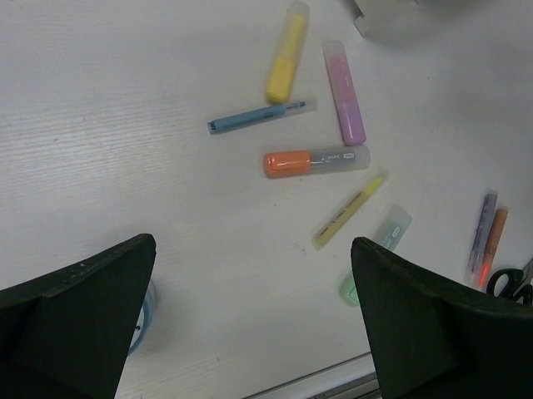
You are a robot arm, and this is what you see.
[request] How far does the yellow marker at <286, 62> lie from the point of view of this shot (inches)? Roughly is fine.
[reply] Close to 13 inches.
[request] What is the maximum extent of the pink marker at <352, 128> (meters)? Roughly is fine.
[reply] Approximately 0.12 meters.
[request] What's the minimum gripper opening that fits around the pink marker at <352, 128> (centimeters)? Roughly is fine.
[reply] Close to 2 centimeters.
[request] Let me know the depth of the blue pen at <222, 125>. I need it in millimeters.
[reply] Looks like 313 millimeters.
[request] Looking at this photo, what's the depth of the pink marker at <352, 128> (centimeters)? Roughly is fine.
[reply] Close to 34 centimeters.
